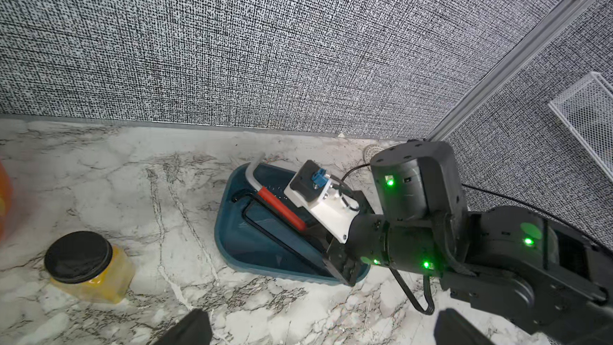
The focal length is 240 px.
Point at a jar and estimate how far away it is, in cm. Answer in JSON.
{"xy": [90, 268], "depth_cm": 21.1}
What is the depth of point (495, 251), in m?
0.169
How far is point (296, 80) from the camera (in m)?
0.478
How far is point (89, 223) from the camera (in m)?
0.309
